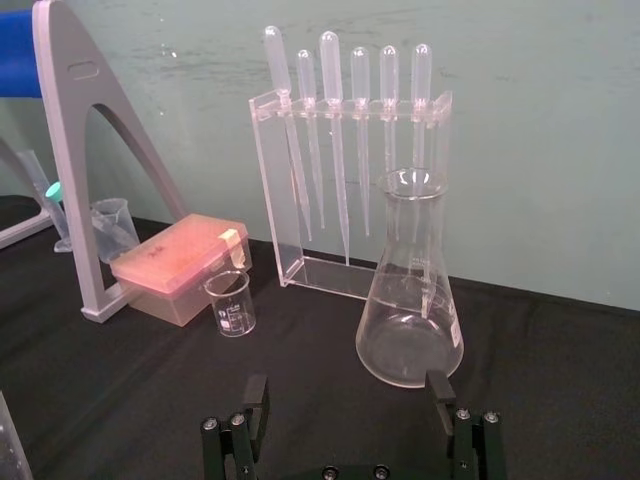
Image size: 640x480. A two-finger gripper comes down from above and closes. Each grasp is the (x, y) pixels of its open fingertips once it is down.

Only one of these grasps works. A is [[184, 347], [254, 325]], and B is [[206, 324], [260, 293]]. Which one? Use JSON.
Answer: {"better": "B", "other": "slips"}

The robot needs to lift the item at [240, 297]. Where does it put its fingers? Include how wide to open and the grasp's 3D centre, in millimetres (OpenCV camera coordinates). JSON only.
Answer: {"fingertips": [[201, 317], [265, 298]], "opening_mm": 60, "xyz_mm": [-83, 57, 365]}

